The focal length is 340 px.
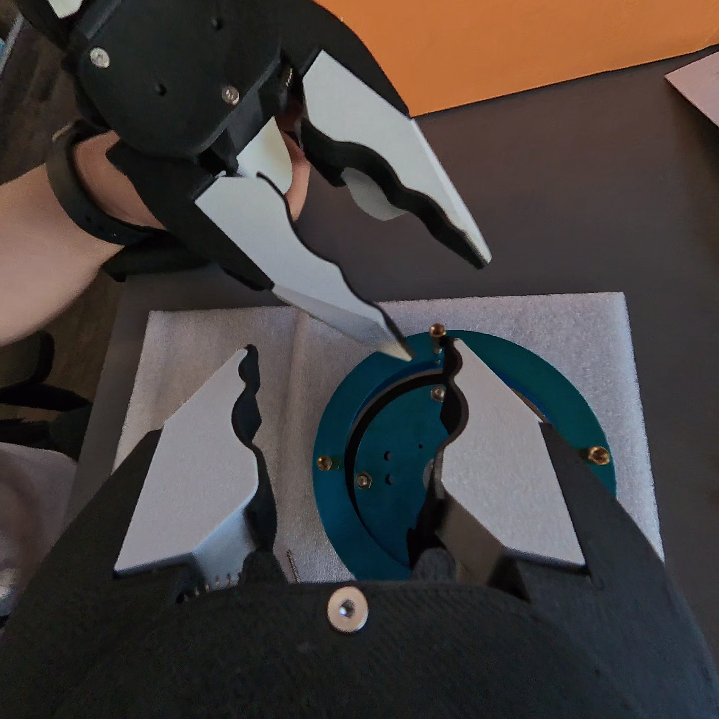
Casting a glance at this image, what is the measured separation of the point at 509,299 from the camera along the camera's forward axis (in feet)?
0.608

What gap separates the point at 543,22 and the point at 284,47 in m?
0.152

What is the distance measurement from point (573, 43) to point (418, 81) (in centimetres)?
8.5

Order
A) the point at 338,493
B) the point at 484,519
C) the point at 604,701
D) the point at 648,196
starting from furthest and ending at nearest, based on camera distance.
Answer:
1. the point at 648,196
2. the point at 338,493
3. the point at 484,519
4. the point at 604,701

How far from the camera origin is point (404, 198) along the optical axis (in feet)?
0.469

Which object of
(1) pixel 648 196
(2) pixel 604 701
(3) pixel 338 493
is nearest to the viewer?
(2) pixel 604 701

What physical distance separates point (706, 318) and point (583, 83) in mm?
160

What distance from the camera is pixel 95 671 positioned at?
0.042 metres

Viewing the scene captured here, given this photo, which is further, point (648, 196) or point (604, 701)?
point (648, 196)

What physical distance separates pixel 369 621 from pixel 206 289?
0.752 ft

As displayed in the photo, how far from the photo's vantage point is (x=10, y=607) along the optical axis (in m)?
0.196

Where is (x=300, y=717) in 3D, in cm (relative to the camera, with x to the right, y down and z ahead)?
(-0.7, 4.3, 3.9)

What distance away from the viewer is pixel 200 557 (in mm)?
60

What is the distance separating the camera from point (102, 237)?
20.9 centimetres

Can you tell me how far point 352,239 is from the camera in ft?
0.721

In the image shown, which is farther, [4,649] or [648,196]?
[648,196]

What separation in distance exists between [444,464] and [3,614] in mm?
286

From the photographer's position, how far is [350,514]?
143 millimetres

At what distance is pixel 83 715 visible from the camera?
0.126 feet

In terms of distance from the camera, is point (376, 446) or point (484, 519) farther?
point (376, 446)

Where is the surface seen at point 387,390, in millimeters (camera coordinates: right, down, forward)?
(13, 15, 161)

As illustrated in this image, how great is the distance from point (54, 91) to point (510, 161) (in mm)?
2515

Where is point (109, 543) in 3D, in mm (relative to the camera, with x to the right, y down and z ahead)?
(-46, 34, 60)
